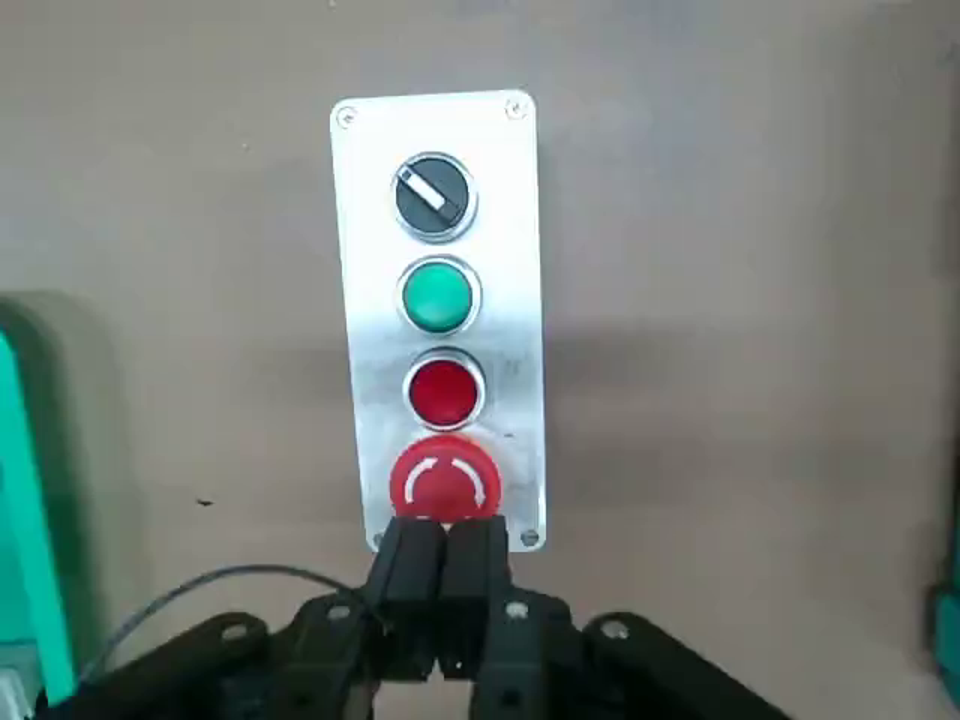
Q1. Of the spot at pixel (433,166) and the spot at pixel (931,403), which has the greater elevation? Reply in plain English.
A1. It's the spot at pixel (433,166).

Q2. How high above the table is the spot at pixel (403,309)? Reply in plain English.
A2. It's 7.6 cm up.

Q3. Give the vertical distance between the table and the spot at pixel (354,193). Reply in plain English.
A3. It's 6.8 cm up.

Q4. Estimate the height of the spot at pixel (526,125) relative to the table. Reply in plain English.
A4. It's 6.6 cm up.

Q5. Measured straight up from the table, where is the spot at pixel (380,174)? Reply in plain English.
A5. It's 6.8 cm up.

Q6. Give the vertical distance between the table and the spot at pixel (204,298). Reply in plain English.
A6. It's 0.0 cm up.

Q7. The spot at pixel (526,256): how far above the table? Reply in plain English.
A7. It's 6.7 cm up.

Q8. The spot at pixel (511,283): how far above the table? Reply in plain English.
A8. Its height is 6.8 cm.

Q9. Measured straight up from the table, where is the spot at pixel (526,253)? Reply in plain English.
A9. Its height is 6.7 cm.

